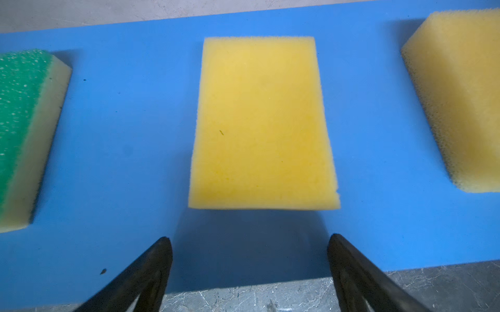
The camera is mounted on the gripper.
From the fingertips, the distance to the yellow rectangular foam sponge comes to sixty-three millimetres.
